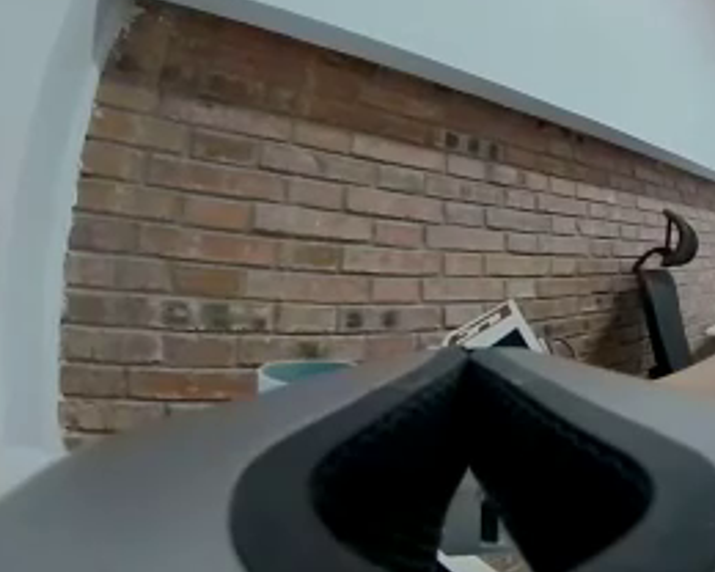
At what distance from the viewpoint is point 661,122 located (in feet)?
3.429

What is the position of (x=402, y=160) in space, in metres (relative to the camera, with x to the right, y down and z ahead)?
(0.088, -0.255, 0.827)

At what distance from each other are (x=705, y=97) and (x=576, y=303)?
118.8 cm

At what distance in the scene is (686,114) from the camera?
1.129 m

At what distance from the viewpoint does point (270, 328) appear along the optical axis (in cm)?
75.8

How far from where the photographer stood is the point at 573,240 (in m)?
1.052

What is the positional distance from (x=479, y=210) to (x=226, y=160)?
1.809 ft

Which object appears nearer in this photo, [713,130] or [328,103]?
[328,103]

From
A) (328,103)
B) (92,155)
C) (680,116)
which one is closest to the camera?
(92,155)

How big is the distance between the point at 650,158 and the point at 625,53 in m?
0.448

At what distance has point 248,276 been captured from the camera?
29.02 inches

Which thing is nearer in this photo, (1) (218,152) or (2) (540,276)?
(1) (218,152)

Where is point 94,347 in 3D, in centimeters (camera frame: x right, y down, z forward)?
(-41.6, 11.4, 66.1)

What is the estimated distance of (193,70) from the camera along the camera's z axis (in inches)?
26.08

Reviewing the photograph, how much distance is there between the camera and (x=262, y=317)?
2.465 feet

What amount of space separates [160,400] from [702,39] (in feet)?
7.663

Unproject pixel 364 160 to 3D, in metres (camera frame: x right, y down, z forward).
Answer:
(0.008, -0.242, 0.794)

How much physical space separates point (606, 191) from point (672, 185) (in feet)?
1.604

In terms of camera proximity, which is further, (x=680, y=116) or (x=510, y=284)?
(x=680, y=116)

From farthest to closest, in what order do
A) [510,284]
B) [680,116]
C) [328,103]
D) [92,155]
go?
[680,116] → [510,284] → [328,103] → [92,155]

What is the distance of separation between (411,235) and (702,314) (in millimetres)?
1450

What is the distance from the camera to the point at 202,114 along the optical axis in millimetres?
679

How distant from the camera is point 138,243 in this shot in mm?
669
